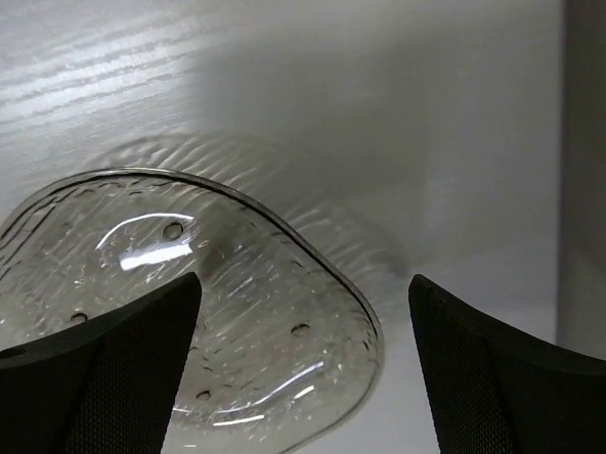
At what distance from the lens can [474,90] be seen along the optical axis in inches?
4.53

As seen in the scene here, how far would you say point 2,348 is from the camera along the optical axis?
0.177 meters

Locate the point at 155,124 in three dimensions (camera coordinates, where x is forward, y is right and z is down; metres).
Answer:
(0.123, -0.045, -0.031)

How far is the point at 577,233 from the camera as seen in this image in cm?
13.8

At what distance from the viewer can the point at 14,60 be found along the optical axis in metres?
0.116

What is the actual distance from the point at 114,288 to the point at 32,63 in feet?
0.269

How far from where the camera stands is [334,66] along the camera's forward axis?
11.3 cm

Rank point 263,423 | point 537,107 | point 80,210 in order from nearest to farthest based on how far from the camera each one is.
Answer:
point 537,107, point 80,210, point 263,423

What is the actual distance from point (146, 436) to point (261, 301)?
0.064 metres

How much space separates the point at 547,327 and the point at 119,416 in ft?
0.526

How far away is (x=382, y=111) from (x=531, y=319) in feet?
0.359

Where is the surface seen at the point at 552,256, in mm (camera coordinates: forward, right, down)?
(144, 92, 11)

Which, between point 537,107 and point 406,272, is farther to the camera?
point 406,272

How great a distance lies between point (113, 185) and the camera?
0.135m

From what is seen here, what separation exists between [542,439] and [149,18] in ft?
0.418

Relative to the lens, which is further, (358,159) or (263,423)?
(263,423)

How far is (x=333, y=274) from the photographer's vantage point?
151mm

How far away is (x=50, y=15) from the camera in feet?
0.358

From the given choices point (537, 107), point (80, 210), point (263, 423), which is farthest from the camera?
point (263, 423)

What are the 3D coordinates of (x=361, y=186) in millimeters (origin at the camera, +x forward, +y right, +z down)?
(132, 19, -13)

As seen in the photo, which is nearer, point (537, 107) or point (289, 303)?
point (537, 107)

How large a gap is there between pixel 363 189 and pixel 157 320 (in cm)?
7.4

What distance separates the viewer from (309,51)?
4.37 inches
